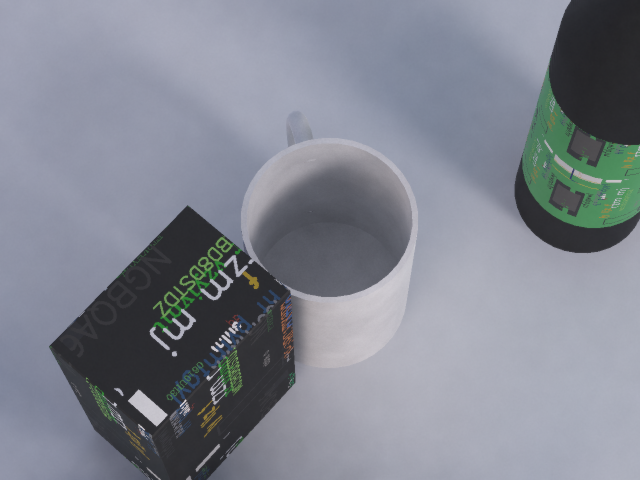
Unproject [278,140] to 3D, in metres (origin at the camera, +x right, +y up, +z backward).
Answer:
(-0.025, 0.059, -0.928)

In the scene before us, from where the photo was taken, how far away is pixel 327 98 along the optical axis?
0.938 metres

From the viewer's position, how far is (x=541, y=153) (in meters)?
0.826

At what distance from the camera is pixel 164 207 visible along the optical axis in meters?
0.913

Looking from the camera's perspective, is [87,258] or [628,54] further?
[87,258]

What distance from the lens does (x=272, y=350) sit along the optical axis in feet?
2.555

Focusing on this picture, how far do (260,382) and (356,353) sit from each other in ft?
0.253

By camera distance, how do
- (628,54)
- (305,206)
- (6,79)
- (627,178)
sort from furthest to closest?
(6,79) → (305,206) → (627,178) → (628,54)

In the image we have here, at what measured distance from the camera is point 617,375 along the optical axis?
0.876 metres

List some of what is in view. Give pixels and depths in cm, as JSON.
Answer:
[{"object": "mug", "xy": [333, 242], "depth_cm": 90.0}]

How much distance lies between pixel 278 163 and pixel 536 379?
19.8 centimetres

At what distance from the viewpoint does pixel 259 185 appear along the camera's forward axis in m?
0.802

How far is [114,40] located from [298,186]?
18.0 cm

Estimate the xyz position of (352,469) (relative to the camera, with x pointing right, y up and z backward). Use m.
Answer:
(0.018, -0.126, -0.857)

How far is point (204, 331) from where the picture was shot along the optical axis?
72.1 centimetres

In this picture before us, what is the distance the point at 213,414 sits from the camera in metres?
0.768

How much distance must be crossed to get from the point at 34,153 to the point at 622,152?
1.159ft

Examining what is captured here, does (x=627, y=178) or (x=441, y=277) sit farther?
(x=441, y=277)
